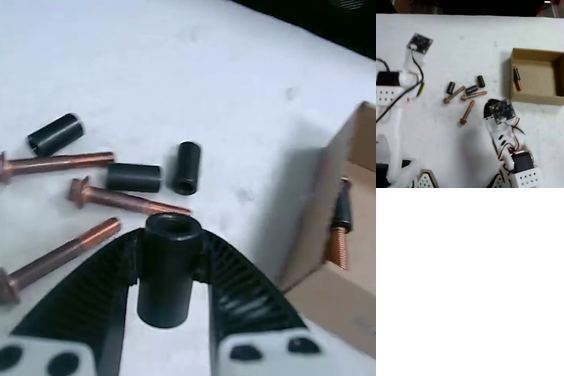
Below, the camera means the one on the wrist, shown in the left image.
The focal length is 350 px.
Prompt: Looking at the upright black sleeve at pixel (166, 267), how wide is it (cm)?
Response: 2 cm

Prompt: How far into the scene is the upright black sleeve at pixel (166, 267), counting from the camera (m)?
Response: 0.12 m

